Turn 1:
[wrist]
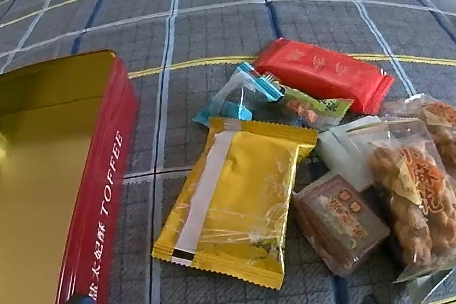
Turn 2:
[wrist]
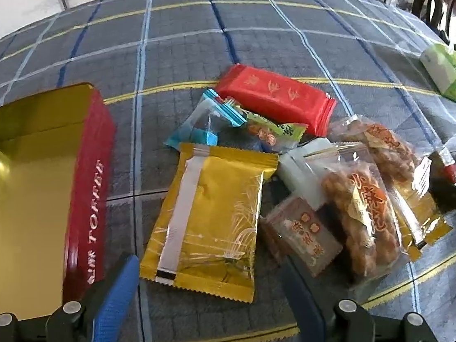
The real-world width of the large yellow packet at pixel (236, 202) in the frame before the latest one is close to 64 mm.
